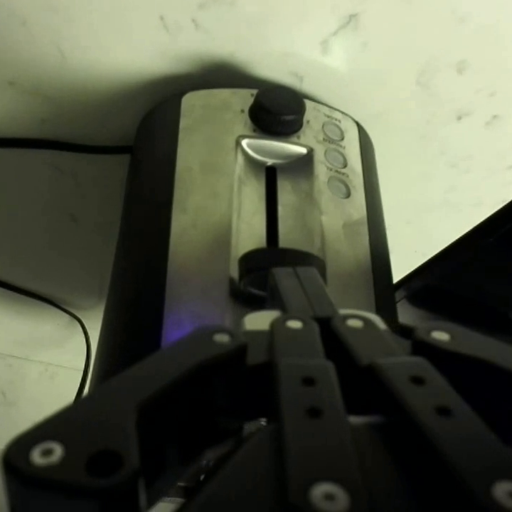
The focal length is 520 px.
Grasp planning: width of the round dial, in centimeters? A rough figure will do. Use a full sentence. To fit around the round dial, the fingers should spread 3 cm.
